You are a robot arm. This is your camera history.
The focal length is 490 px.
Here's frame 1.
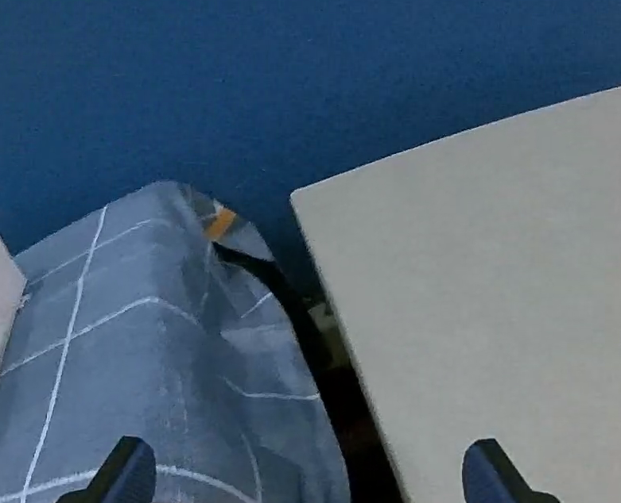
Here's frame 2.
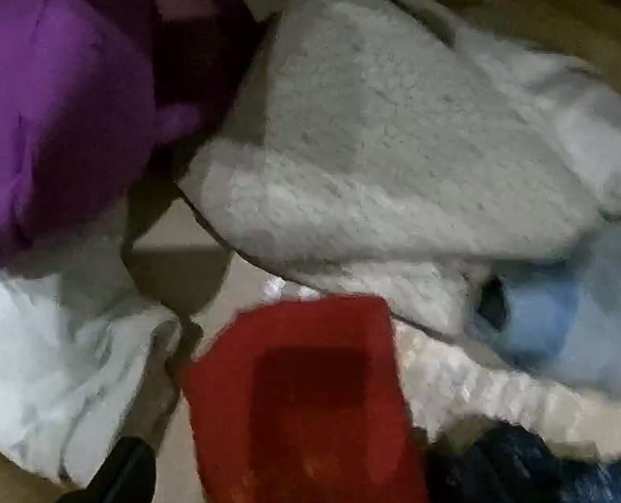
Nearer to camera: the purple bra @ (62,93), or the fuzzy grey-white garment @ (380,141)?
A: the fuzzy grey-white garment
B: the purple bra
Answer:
B: the purple bra
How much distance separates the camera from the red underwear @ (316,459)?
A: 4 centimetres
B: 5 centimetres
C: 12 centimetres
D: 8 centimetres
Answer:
C: 12 centimetres
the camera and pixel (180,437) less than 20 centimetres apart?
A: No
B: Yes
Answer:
B: Yes
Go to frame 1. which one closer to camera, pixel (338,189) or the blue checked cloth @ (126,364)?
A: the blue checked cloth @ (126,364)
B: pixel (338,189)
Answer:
A: the blue checked cloth @ (126,364)
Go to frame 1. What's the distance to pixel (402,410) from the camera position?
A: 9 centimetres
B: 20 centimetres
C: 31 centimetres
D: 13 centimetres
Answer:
B: 20 centimetres
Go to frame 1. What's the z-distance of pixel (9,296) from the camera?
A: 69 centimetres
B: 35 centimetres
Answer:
B: 35 centimetres
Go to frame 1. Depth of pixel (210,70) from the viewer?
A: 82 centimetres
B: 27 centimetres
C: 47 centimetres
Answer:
C: 47 centimetres
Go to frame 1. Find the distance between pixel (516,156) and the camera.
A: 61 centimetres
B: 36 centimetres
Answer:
B: 36 centimetres
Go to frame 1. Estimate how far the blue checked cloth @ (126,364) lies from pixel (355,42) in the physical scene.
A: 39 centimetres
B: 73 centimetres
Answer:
A: 39 centimetres
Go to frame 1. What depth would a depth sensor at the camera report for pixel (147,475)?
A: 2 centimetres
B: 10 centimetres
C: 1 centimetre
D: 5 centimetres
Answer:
B: 10 centimetres
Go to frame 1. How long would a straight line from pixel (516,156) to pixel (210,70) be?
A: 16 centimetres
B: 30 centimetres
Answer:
B: 30 centimetres
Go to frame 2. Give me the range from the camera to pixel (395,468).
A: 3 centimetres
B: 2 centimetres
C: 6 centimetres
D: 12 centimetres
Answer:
D: 12 centimetres
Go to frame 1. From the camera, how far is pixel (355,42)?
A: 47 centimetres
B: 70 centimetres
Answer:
A: 47 centimetres
